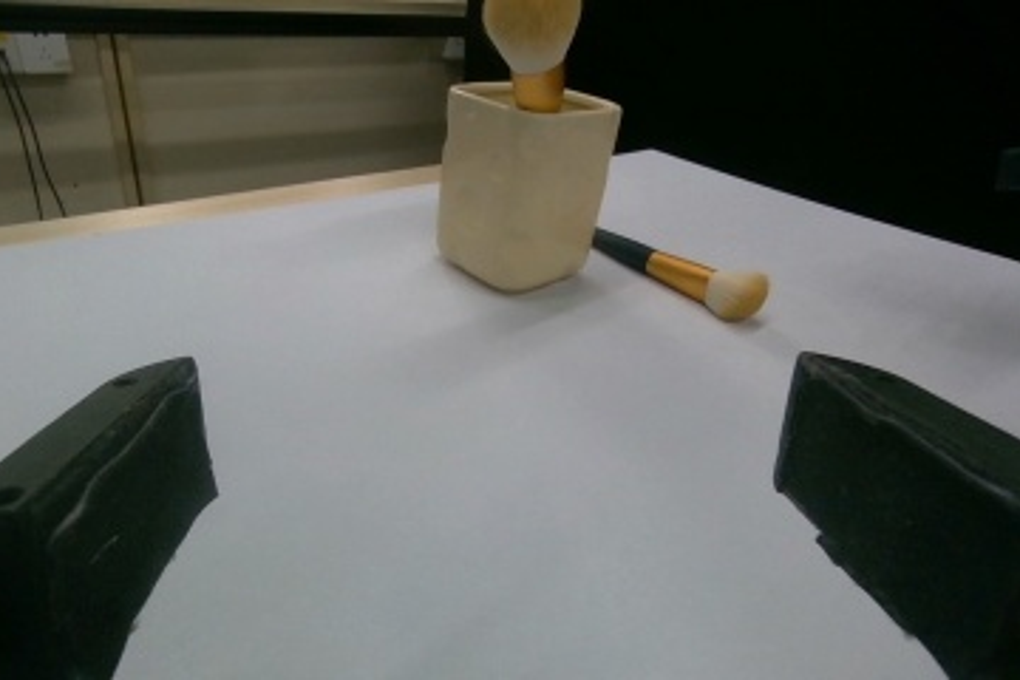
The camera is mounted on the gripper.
Looking through the camera, the cream square cup is about 34 cm away.
The breadth of the cream square cup is about 10 cm.
